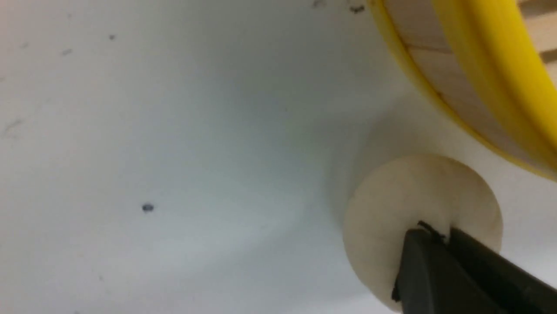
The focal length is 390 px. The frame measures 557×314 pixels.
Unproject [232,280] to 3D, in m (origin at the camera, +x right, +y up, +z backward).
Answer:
(-0.020, -0.048, -0.160)

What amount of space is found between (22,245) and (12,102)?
0.056 metres

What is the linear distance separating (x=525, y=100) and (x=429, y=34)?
0.030 meters

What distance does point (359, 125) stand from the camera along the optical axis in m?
0.139

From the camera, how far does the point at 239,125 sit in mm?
138

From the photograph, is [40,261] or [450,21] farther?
[40,261]

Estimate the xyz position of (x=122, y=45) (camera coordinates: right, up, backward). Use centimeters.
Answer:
(-5.1, 3.8, -12.7)

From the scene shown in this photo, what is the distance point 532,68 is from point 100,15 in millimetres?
119

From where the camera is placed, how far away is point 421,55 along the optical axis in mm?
109

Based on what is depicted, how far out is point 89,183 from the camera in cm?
14.4

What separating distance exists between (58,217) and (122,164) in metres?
0.034

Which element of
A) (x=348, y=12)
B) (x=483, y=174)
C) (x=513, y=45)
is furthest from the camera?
(x=483, y=174)

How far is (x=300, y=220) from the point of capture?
0.151 m

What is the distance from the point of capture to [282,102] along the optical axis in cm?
13.5

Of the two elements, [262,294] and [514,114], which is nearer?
[514,114]

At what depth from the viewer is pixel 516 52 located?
70mm

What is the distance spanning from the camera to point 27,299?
161mm

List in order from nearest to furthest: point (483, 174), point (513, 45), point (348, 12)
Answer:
point (513, 45)
point (348, 12)
point (483, 174)

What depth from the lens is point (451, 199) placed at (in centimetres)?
11.6

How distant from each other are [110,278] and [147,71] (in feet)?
0.279

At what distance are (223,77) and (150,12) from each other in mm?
30

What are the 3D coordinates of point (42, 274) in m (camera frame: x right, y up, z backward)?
(-0.095, -0.045, -0.157)
